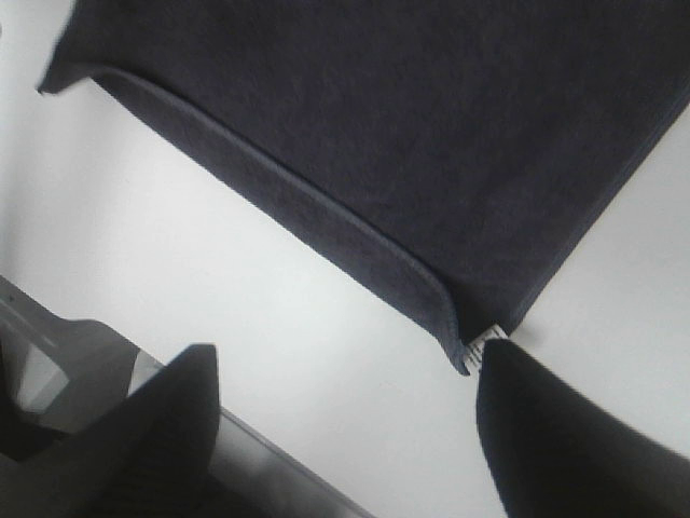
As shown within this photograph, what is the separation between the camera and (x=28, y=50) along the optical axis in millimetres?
408

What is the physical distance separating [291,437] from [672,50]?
0.301 m

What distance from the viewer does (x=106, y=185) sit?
0.398m

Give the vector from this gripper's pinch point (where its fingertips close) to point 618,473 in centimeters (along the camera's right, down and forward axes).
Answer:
(3.5, -0.1, -5.0)

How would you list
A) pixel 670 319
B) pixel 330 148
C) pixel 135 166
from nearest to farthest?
pixel 670 319 → pixel 330 148 → pixel 135 166

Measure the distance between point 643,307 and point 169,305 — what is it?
29.6 cm

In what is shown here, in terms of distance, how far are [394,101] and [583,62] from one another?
8.9cm

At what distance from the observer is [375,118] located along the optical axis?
283 millimetres

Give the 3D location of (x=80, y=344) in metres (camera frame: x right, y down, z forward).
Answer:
(-0.211, 0.083, 0.434)

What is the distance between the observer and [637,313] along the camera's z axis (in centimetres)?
25.4

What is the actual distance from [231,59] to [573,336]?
0.238 m

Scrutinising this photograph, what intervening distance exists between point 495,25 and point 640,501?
0.743 ft

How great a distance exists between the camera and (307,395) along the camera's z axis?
347 mm

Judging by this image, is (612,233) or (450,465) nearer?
(612,233)

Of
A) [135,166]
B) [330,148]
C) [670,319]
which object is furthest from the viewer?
[135,166]

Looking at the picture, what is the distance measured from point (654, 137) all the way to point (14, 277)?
47.5cm

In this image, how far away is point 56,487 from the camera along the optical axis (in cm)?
6.5

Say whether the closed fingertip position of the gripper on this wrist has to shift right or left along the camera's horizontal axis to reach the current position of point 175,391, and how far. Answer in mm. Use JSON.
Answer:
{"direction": "left", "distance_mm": 30}

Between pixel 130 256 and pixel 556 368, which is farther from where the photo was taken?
pixel 130 256

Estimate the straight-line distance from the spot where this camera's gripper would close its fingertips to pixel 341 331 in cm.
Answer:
20.8

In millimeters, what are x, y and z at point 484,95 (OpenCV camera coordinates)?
(66, -69, 257)

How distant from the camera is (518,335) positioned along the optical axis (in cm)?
27.9

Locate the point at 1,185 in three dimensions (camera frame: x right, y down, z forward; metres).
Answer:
(-0.283, -0.046, 0.450)

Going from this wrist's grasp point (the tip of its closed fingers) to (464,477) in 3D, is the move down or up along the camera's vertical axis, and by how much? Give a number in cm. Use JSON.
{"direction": "down", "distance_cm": 10.4}

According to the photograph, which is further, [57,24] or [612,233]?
[57,24]

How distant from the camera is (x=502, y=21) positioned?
9.65 inches

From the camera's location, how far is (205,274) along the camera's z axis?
1.208 feet
